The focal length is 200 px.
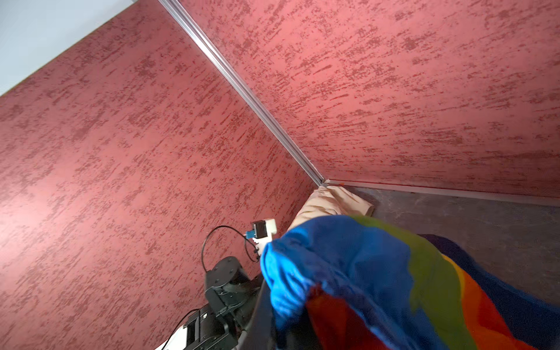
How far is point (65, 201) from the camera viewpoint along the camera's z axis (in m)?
0.516

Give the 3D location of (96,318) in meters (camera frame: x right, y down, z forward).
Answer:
(-0.510, 0.396, 0.557)

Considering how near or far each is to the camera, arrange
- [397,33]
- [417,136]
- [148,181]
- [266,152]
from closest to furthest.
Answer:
[397,33] → [417,136] → [148,181] → [266,152]

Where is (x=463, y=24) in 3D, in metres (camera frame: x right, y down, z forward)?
(0.292, -0.212, 0.306)

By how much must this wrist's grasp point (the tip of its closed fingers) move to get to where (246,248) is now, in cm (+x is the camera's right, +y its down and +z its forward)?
(-12.4, 25.2, 71.4)

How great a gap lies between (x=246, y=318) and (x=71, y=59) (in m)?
0.729

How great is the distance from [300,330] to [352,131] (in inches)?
25.02

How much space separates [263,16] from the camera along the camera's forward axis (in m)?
0.494

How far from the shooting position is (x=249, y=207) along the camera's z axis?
2.679 feet

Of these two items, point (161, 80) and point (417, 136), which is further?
point (161, 80)

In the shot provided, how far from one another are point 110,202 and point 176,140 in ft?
0.815

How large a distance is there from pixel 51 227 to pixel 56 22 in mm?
499

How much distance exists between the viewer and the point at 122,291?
587mm

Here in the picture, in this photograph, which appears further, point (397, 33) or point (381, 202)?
point (381, 202)

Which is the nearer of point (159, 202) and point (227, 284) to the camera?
point (227, 284)

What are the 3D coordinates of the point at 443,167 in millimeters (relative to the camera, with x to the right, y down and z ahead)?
(460, -5, 540)

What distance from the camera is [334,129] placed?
0.671 m

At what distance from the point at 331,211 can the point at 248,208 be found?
1.090 feet

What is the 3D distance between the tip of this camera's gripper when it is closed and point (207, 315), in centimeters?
37.0

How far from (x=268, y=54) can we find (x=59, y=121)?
1.898ft

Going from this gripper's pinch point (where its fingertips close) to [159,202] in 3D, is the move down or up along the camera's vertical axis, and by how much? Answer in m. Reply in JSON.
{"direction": "down", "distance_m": 0.048}

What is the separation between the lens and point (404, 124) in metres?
0.500

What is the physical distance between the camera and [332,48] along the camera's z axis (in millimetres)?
456

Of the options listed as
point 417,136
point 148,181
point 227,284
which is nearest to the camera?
point 227,284

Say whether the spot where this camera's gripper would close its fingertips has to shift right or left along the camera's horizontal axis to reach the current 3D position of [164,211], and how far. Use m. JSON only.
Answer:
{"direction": "left", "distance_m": 0.364}

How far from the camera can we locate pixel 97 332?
0.558 m
